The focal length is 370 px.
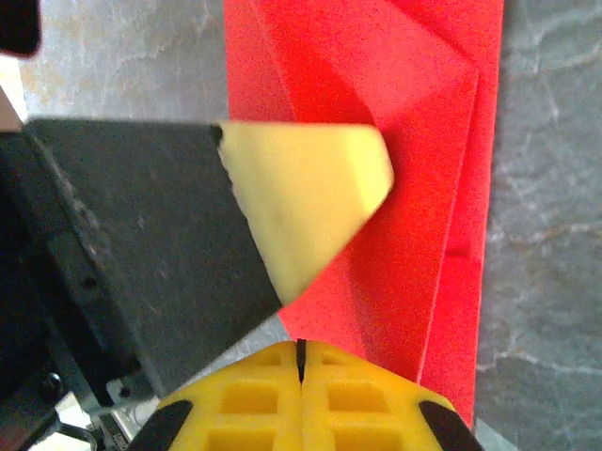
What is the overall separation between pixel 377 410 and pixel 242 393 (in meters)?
0.026

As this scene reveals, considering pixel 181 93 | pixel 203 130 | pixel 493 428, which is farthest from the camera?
pixel 181 93

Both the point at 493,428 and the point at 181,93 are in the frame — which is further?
the point at 181,93

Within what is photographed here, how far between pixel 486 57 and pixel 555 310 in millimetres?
51

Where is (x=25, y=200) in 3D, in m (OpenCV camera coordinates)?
(-0.051, -0.004, 0.066)

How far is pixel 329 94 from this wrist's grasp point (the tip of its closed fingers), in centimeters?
6.9

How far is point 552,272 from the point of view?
0.070 metres

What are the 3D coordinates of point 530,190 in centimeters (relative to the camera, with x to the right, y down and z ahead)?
(4.3, -0.6, 7.0)

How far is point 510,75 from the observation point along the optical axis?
0.069 m

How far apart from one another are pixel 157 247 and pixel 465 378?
0.074 metres

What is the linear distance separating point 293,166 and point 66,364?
6.4 centimetres

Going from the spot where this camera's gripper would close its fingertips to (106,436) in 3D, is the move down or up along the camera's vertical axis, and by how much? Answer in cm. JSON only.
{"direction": "down", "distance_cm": 17.1}

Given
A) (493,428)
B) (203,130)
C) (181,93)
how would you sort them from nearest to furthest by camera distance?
(203,130)
(493,428)
(181,93)

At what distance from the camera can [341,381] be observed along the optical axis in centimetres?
7.1

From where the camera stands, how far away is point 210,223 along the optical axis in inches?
2.48

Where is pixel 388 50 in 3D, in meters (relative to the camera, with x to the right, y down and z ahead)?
(0.019, -0.038, 0.081)

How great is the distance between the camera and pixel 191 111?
0.507 feet

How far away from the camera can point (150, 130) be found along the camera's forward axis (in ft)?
0.199

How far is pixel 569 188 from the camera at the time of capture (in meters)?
0.066

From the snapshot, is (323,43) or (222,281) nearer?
(222,281)

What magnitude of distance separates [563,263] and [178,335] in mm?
72

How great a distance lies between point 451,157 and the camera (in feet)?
0.251

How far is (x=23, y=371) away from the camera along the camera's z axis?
75mm

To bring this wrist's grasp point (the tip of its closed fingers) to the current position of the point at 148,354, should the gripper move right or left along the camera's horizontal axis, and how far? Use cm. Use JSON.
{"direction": "left", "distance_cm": 2.8}

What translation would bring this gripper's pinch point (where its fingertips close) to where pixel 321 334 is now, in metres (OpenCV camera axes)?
(0.005, 0.001, 0.027)

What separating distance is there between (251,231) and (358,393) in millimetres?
38
